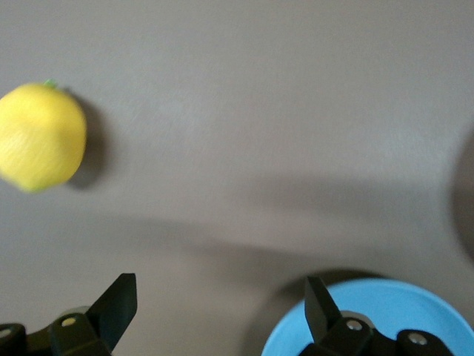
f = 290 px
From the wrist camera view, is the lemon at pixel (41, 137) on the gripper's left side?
yes

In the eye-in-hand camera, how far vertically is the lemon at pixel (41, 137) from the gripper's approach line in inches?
3.5 in up

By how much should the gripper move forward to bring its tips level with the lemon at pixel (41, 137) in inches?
approx. 1.7 in

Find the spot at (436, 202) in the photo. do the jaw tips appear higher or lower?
lower

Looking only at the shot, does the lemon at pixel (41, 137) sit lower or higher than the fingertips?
higher

